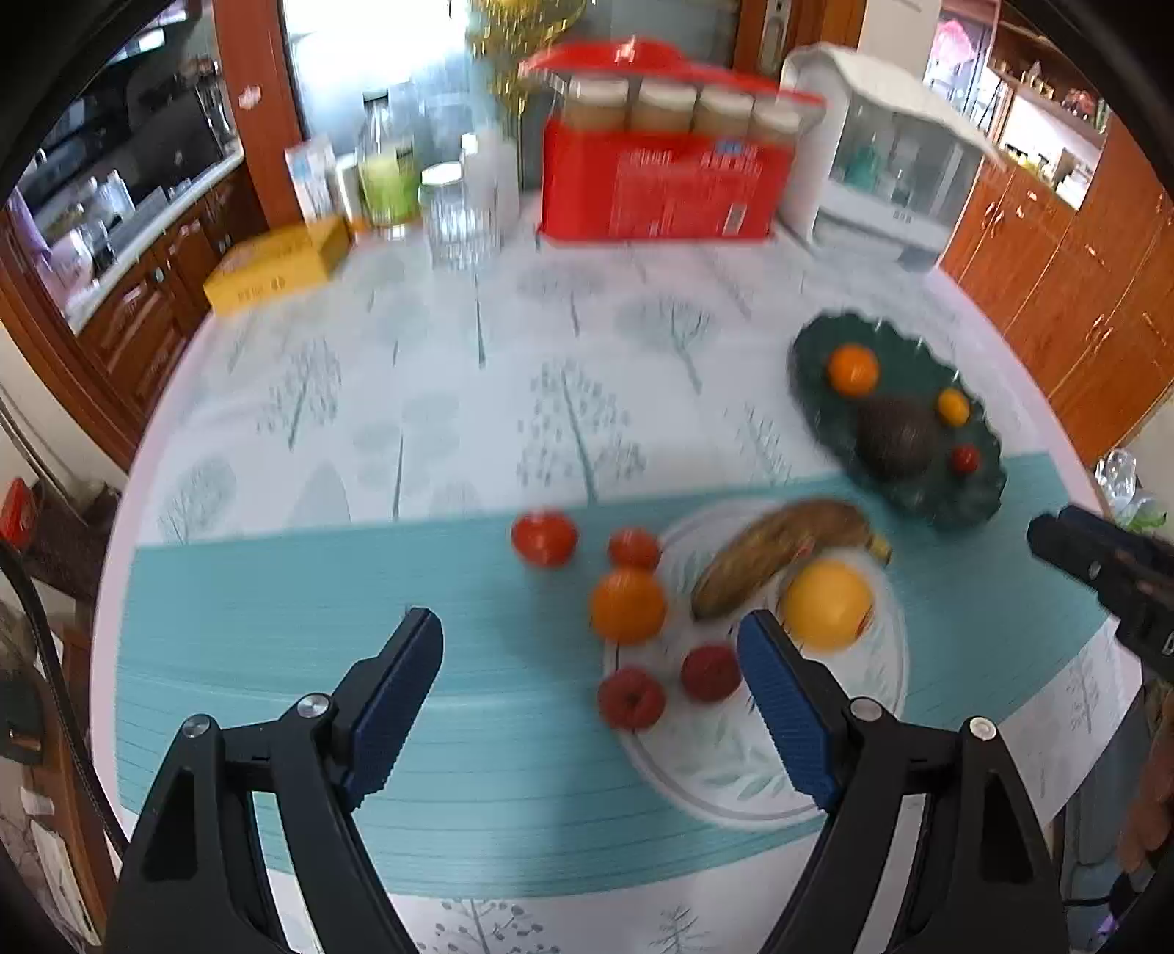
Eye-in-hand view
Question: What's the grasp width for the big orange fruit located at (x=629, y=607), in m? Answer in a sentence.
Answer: To grasp the big orange fruit located at (x=629, y=607), the gripper must open about 0.039 m.

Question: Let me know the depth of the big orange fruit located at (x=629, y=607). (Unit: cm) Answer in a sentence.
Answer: The big orange fruit located at (x=629, y=607) lies at roughly 21.7 cm from the camera.

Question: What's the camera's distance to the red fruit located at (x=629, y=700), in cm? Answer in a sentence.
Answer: The red fruit located at (x=629, y=700) sits 20.0 cm from the camera.

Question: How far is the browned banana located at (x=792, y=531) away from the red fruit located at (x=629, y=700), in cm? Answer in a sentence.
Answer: The estimated distance from the red fruit located at (x=629, y=700) to the browned banana located at (x=792, y=531) is 13.2 cm.

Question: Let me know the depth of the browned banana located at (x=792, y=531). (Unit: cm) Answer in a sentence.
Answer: The estimated depth of the browned banana located at (x=792, y=531) from the camera is 24.1 cm.

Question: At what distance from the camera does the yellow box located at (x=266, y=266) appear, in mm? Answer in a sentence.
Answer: The z-distance from the camera to the yellow box located at (x=266, y=266) is 373 mm.

